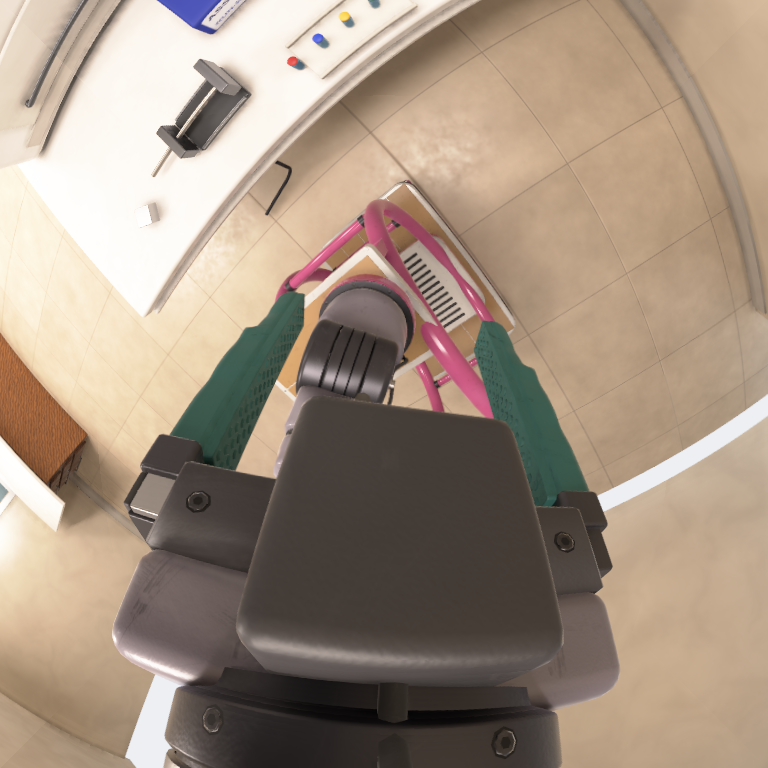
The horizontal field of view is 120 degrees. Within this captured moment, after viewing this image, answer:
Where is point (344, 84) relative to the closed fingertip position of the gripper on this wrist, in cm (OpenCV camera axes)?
(-9.2, -63.7, 45.8)

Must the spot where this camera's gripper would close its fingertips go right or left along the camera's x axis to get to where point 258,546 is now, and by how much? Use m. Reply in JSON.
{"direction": "left", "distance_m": 0.016}

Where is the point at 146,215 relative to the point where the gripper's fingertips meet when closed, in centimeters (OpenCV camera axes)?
(-62.2, -41.0, 58.1)

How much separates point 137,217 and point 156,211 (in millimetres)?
56

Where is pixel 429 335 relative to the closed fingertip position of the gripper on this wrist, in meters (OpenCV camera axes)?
(0.083, -0.064, 0.525)

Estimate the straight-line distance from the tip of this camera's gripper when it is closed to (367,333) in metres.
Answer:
0.360

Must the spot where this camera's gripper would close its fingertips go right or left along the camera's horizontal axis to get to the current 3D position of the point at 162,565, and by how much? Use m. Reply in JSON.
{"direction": "left", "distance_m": 0.038}

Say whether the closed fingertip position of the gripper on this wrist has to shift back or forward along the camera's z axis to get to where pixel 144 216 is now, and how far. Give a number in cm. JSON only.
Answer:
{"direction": "forward", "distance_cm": 58.3}

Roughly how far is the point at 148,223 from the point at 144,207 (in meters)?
0.046

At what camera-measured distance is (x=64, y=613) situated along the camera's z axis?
245.1 centimetres

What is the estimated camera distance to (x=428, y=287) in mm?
1388

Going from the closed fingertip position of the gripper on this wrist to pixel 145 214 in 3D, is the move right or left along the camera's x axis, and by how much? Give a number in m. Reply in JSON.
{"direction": "left", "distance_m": 0.625}

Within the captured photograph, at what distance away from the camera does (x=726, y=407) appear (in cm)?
173.7

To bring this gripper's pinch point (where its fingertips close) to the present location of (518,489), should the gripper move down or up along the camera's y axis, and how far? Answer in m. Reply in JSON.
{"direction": "down", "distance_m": 0.041}

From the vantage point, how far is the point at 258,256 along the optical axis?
65.86 inches

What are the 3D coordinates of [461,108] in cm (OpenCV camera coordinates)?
(31.6, -112.2, 118.1)

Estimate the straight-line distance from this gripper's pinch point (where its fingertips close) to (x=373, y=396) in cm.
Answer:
32.6

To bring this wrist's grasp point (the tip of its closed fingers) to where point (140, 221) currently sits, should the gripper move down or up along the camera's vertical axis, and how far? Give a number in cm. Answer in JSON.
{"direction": "up", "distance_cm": 40.1}

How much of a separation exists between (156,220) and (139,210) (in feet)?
0.191

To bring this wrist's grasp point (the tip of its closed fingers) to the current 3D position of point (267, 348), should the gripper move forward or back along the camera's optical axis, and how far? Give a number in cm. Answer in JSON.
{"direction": "back", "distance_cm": 4.8}
